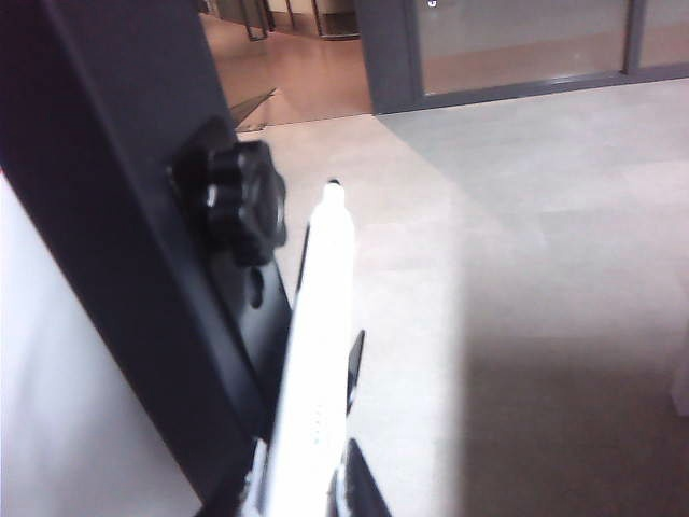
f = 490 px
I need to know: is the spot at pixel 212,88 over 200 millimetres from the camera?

No

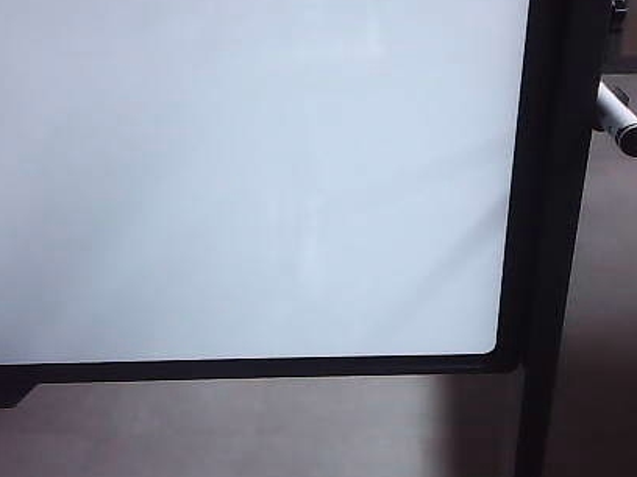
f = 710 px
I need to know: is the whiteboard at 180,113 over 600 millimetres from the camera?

No

